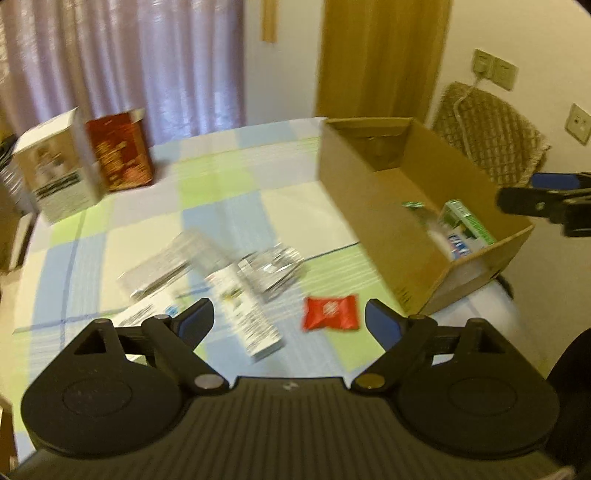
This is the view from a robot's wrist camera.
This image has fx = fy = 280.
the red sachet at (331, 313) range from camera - 0.324 meters
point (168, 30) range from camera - 0.967 meters
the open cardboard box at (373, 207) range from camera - 0.357 meters
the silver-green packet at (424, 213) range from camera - 0.410 meters
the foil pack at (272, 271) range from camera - 0.352 meters
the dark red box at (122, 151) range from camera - 0.428 meters
